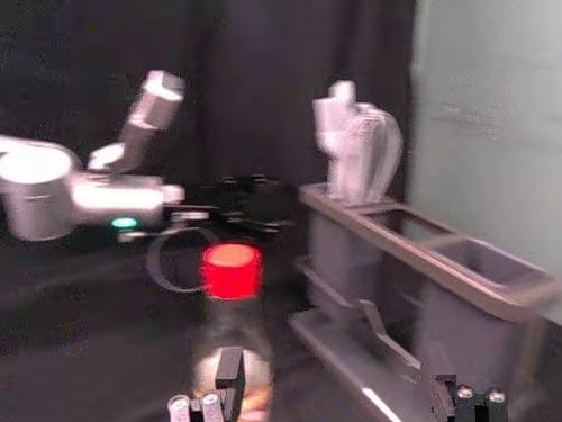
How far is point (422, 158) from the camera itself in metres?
1.026

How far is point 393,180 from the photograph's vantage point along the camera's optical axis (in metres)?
1.039

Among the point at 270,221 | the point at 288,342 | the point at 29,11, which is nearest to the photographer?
the point at 288,342

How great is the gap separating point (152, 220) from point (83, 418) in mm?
199

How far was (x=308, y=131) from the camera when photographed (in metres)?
1.015

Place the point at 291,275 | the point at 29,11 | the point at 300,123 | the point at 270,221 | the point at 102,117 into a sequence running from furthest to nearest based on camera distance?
the point at 300,123, the point at 102,117, the point at 29,11, the point at 291,275, the point at 270,221

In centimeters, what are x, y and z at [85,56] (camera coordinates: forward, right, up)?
(79.5, -34.8, 27.6)

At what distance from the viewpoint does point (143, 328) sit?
1.572ft

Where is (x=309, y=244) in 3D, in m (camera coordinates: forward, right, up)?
(0.691, 0.045, -0.052)

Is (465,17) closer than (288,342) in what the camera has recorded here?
No

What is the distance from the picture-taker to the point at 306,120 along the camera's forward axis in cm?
100.4

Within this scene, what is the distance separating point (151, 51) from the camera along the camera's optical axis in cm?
83.0

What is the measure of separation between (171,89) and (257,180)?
18.4cm

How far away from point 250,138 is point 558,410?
75.4cm

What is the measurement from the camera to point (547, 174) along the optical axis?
778mm

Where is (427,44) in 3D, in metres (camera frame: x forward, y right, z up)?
(0.954, 0.326, 0.370)

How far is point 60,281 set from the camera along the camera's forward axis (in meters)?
0.557

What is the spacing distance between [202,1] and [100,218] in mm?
543

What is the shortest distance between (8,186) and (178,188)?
0.165 meters

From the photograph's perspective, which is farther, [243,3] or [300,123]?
[300,123]

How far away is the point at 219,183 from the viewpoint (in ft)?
1.797

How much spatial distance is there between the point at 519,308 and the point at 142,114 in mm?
348

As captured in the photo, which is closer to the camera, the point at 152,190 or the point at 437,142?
the point at 152,190
